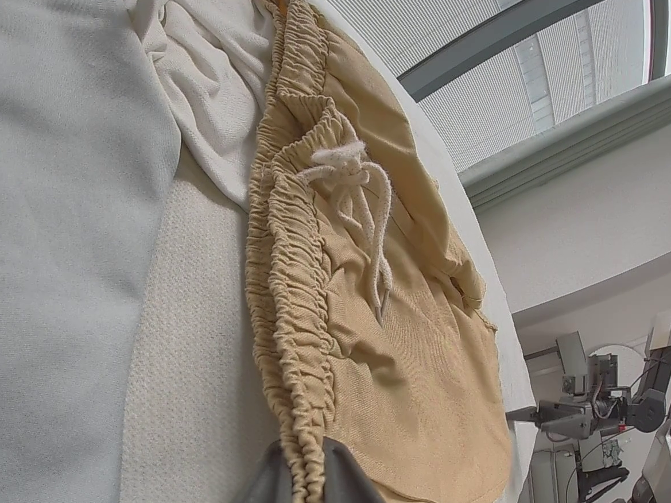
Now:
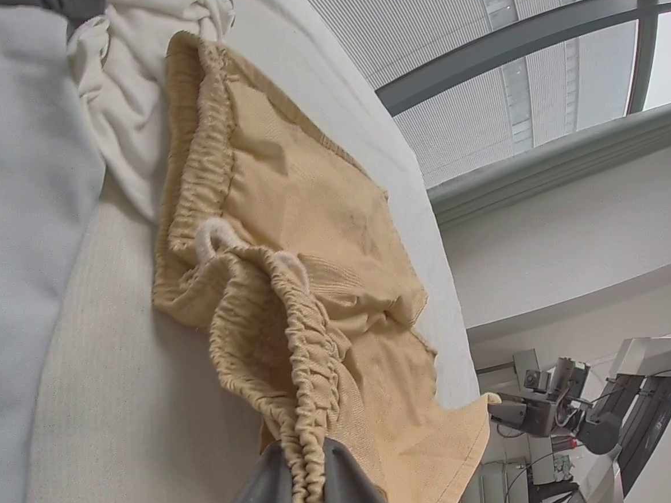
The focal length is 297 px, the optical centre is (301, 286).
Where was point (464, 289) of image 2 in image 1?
[503, 273]
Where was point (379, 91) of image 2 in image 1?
[398, 78]
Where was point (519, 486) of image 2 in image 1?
[570, 473]
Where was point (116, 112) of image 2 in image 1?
[186, 75]
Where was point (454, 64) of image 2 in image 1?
[470, 46]
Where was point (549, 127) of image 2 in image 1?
[569, 102]
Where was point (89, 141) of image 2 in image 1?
[162, 102]
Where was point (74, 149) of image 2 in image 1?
[144, 111]
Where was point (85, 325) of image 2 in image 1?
[175, 331]
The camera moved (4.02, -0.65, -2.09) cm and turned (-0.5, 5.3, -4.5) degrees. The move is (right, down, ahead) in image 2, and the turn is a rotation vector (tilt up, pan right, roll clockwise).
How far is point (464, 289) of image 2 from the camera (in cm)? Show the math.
In image 1: (503, 273)
Lens distortion: too large to triangulate
Estimated depth ~ 192.4 cm
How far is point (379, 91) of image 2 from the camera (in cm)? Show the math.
In image 1: (398, 78)
Lens distortion: too large to triangulate
Estimated depth ~ 130.1 cm
